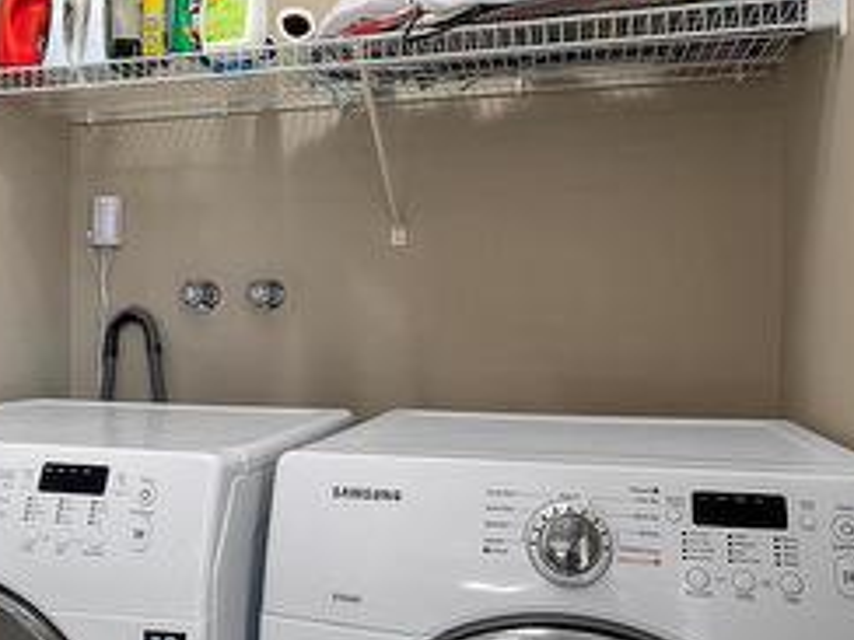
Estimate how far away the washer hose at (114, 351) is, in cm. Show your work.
Edge pixels: (149, 311), (150, 401)
Physical size ~ 21.2 cm
Size in pixels = sqrt((150 - 149)**2 + (401 - 311)**2) = 90 px
Focal length ~ 850 px
Distance from the camera = focal length * physical size / size in pixels = 850 * 21.2 / 90 = 200.2 cm
